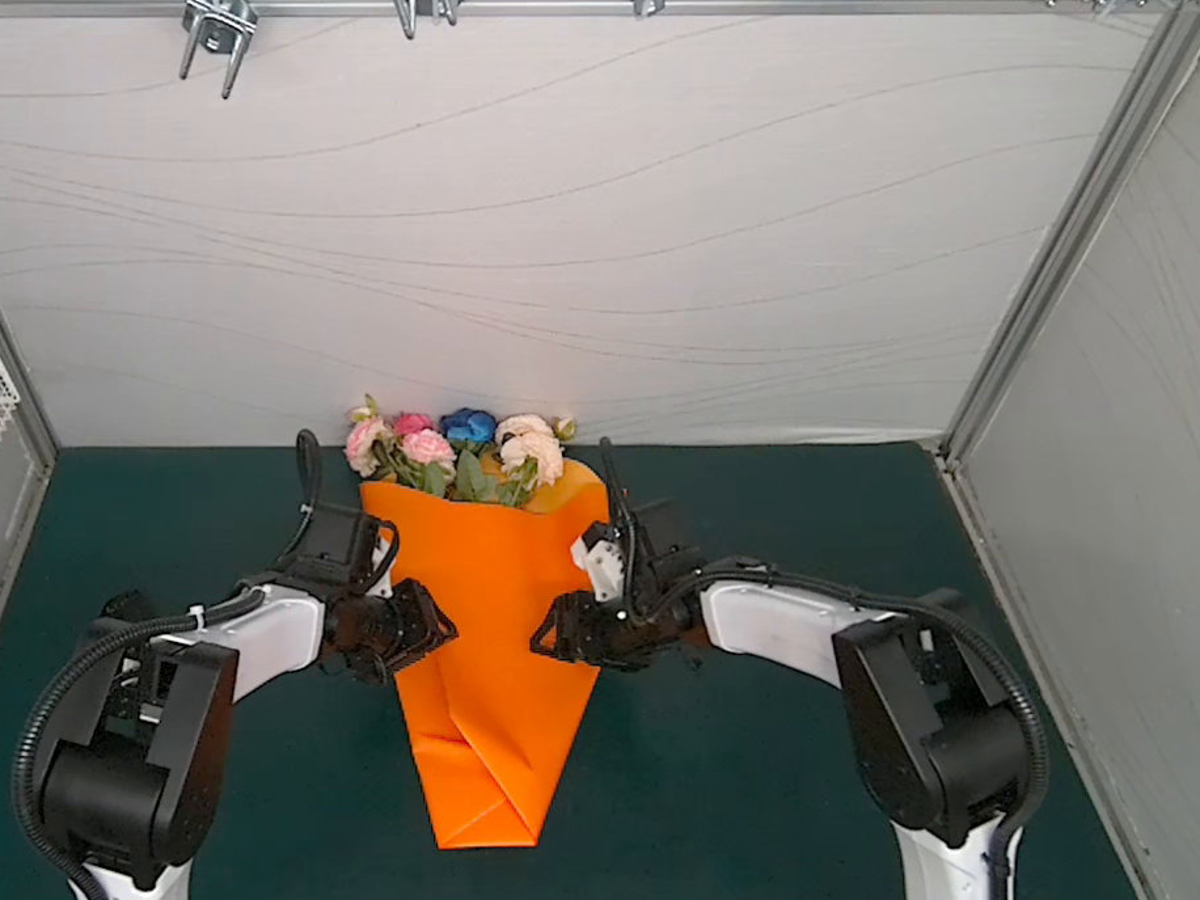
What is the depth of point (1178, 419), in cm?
89.9
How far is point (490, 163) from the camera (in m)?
0.971
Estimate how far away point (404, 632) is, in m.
0.906
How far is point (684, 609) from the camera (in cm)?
77.7
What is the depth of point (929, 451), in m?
1.270
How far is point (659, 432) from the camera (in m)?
1.273
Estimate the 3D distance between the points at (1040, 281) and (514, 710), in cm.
75.4
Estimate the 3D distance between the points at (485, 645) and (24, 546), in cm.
57.6
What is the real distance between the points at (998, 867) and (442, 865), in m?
0.479
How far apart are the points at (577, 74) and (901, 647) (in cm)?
60.6
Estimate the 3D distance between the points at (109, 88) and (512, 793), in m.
0.778
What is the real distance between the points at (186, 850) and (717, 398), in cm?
90.3
